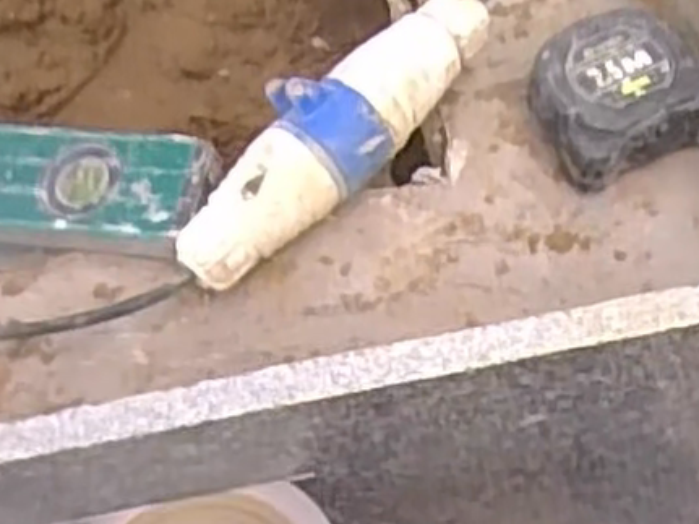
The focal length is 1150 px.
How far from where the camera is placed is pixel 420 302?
549 mm

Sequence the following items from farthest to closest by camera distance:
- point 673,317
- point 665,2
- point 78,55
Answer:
1. point 78,55
2. point 665,2
3. point 673,317

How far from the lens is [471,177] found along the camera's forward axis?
0.581m

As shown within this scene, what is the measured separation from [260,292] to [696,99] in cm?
23.0

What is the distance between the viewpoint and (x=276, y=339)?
1.793ft

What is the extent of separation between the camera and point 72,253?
594 mm

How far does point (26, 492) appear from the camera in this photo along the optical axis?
0.422m

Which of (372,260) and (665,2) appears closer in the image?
(372,260)

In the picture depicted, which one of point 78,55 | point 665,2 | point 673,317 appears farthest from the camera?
point 78,55

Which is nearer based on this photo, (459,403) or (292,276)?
(459,403)

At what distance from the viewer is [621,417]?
0.454 metres

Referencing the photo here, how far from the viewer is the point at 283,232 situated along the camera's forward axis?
0.544 metres

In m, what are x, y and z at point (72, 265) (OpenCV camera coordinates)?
(-0.140, 0.002, 0.589)

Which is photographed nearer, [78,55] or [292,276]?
[292,276]

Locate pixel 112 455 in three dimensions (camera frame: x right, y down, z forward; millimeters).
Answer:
(-84, 69, 413)

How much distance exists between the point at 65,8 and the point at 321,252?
38.4 centimetres

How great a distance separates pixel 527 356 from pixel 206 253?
187mm

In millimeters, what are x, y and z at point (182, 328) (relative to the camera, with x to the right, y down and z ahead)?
(-80, 32, 557)

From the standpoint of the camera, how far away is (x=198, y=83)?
2.812 feet

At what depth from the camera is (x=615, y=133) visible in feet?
1.777

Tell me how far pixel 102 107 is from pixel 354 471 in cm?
44.7

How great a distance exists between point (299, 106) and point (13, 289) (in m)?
0.171

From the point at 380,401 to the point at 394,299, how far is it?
0.464 ft
